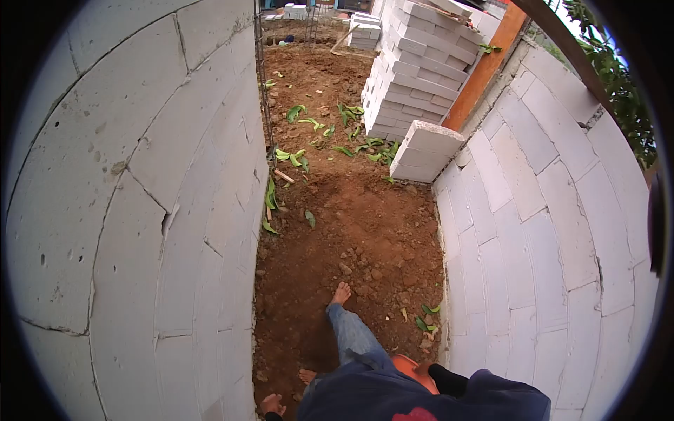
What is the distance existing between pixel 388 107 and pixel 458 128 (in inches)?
22.13

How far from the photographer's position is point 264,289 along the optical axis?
1.236m

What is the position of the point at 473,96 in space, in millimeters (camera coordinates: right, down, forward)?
(920, -840, 1028)

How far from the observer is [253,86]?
0.827 meters

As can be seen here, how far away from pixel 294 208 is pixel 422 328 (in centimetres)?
123.1

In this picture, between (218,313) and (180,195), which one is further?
(218,313)

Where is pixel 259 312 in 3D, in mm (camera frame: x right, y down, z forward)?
(-454, 539, 1156)

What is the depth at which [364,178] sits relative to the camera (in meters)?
1.647

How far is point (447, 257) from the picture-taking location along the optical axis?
4.678ft

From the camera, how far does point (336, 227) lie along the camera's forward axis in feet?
4.989

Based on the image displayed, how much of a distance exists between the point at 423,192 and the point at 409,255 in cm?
60.1

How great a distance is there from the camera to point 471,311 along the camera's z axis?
1050 mm

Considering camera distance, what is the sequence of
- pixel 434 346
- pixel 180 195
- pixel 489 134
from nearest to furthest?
pixel 180 195 < pixel 489 134 < pixel 434 346

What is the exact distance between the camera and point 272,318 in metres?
1.180

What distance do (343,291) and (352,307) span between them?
0.117m

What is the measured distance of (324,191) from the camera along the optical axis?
158.3 centimetres

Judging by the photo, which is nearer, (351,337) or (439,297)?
(351,337)

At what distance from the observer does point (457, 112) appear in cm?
125.0

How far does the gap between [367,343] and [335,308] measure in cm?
46.7

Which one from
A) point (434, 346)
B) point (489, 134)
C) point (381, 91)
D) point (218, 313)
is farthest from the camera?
point (381, 91)

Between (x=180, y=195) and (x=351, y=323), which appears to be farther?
(x=351, y=323)

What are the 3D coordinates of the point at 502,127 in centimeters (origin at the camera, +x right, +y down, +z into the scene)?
(94.9, -53.9, 85.8)

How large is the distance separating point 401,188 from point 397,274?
69.1 cm
